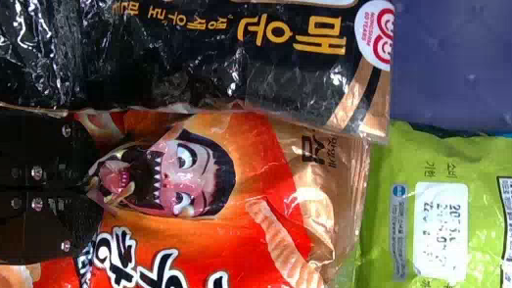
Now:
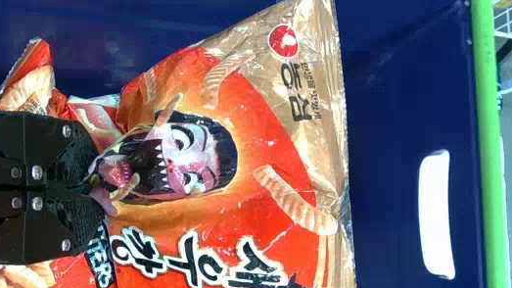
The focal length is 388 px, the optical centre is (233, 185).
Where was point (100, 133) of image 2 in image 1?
moved
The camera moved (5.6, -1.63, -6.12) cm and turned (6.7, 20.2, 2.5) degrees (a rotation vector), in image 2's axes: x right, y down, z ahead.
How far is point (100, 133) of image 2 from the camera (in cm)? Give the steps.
Same point in image 1: it moved, so can't triangulate
Depth by eye ~ 18.9 cm
